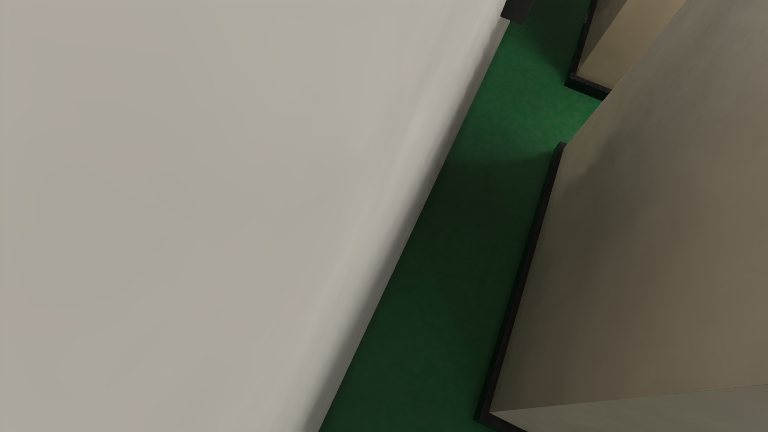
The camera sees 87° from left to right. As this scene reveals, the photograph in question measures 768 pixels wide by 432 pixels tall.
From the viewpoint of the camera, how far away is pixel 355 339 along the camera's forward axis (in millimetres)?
1363

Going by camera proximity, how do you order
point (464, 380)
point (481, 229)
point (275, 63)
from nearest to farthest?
point (275, 63) → point (464, 380) → point (481, 229)

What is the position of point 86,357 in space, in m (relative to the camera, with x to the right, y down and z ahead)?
(-0.059, 0.028, 0.080)

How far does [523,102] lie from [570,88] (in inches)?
18.20

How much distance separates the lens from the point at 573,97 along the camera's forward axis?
125.01 inches

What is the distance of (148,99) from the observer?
0.067m

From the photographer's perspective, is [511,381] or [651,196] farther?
[511,381]

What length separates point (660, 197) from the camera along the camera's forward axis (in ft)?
4.291

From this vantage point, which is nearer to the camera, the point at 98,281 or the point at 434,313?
the point at 98,281

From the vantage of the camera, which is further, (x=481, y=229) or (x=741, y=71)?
(x=481, y=229)

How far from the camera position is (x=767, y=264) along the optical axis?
81.1 cm

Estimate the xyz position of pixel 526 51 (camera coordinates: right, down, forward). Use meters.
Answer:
(1.183, -1.366, 3.365)

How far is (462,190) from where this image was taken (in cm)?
265.0

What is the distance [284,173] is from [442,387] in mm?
2160

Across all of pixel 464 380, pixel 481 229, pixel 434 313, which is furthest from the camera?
pixel 481 229

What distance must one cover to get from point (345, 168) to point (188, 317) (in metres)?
0.117

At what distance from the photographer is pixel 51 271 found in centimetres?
6.3

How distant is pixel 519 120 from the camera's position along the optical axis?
2.996 metres

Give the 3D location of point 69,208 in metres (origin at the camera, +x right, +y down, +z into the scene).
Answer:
(-0.047, -0.001, 0.061)

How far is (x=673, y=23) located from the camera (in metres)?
1.855

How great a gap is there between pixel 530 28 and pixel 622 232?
269.4cm

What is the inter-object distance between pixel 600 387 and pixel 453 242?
135.3 cm

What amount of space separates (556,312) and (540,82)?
7.104 feet
